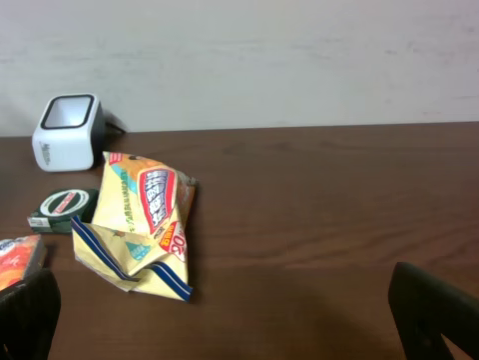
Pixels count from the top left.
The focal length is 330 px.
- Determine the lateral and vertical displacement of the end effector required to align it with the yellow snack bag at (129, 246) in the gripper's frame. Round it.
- left by 8 cm and down by 10 cm
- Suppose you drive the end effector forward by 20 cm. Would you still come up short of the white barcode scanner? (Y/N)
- Y
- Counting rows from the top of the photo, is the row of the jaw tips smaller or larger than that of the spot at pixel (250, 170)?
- larger
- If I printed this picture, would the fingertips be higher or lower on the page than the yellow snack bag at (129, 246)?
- lower
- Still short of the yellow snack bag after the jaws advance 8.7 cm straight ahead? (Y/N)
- Y
